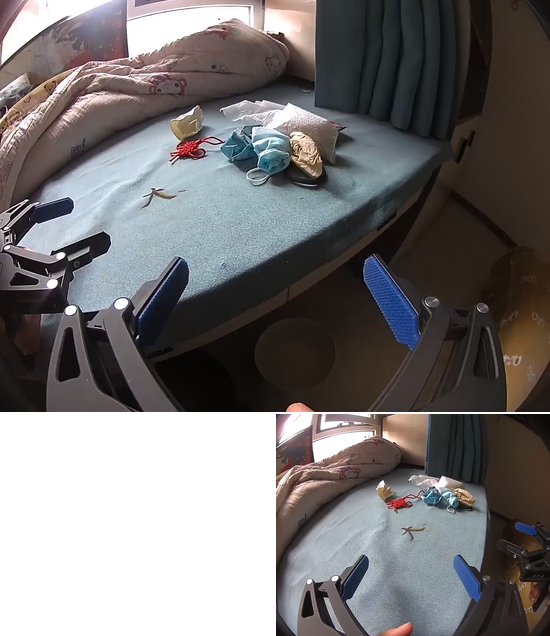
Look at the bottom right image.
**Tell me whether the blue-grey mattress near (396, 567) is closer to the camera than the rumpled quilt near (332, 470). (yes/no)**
Yes

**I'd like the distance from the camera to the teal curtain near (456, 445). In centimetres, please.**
Looks like 40.7 centimetres.

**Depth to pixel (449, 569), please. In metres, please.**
That's 0.142 metres.

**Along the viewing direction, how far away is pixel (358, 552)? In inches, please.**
About 6.4 inches from the camera.

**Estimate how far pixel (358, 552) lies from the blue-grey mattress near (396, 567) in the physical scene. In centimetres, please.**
Just about 7.3 centimetres.

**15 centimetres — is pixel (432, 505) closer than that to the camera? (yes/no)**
No

